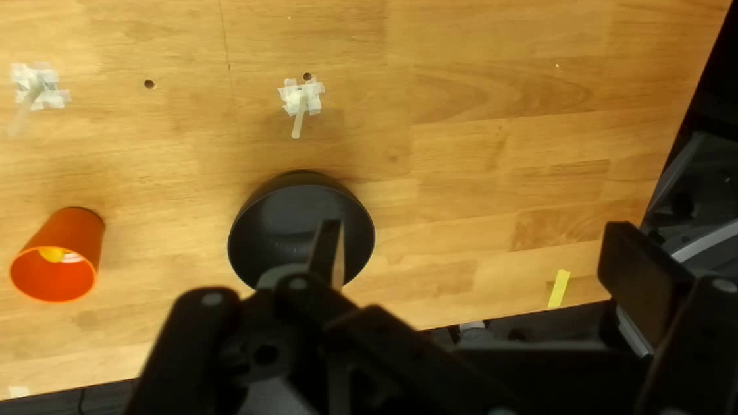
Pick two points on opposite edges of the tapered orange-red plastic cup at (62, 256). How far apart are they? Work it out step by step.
Physical size ≈ 7.5 cm
Edge pixels: (36, 233), (93, 283)
Size in pixels = √((93 - 36)² + (283 - 233)²) = 76 px
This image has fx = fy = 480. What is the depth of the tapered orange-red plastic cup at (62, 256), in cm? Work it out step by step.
Depth = focal length · physical size / size in pixels = 480 · 7.5 / 76 = 47.4 cm
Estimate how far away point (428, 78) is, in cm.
55.5
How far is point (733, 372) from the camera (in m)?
0.082
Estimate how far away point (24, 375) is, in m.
0.664
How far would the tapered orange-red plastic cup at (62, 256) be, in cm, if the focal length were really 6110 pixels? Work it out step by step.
Depth = focal length · physical size / size in pixels = 6110 · 7.5 / 76 = 603.0 cm
